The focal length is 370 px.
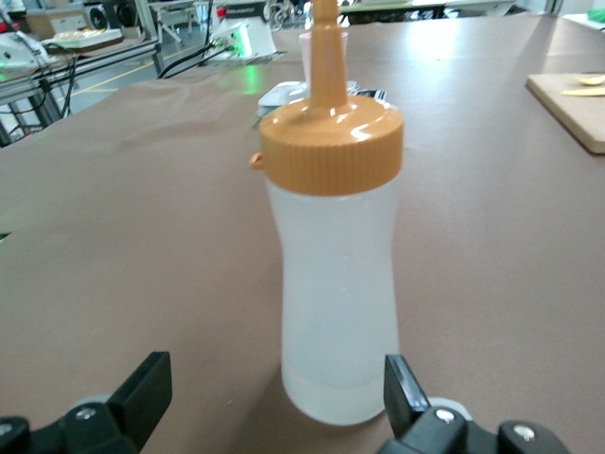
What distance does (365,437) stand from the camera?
0.191 metres

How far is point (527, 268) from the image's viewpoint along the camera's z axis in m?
0.284

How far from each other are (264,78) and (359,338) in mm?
837

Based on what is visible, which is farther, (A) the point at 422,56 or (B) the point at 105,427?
(A) the point at 422,56

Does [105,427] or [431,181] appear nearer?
[105,427]

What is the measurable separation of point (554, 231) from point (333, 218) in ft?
0.930

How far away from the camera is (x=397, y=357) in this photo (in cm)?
14.1

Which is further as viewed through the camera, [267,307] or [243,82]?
[243,82]

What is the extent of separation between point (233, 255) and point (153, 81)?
2.618 feet

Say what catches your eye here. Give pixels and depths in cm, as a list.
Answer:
- bottle [336,274]: 14.4 cm

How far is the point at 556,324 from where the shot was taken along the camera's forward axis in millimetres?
239

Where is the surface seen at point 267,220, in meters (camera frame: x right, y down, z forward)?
(-0.038, -0.008, 0.368)

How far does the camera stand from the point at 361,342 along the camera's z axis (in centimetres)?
17.0

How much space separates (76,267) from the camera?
328mm

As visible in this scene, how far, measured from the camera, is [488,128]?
1.726 ft

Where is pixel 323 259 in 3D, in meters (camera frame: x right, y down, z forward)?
(0.007, 0.012, 0.140)

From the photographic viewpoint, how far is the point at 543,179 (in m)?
0.395

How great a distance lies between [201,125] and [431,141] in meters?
0.377
